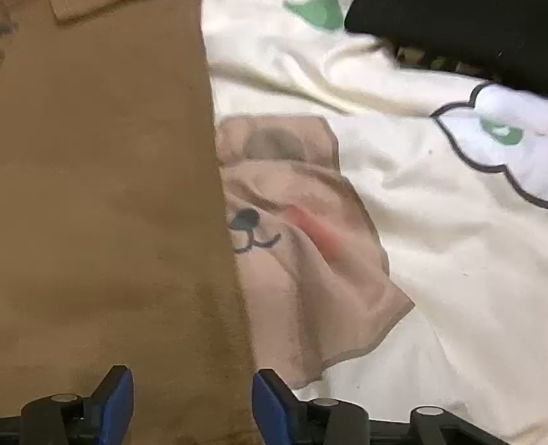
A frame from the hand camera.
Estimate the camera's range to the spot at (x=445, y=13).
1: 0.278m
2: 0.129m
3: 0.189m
1

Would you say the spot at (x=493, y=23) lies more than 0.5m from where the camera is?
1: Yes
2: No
2

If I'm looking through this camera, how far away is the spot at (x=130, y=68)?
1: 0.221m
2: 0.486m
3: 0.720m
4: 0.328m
4

